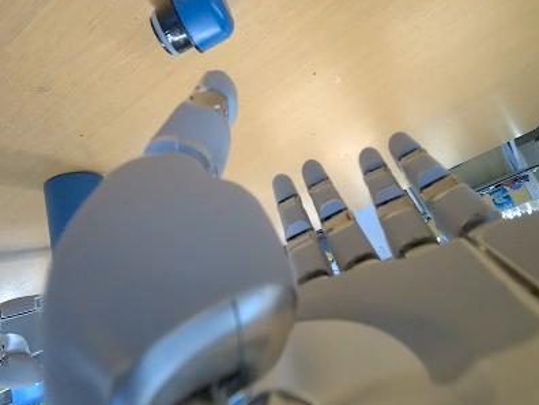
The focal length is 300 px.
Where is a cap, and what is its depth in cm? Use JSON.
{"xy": [189, 15], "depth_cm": 21.0}
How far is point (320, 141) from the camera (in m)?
0.58
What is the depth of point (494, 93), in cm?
68.5
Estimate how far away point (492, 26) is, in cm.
42.4
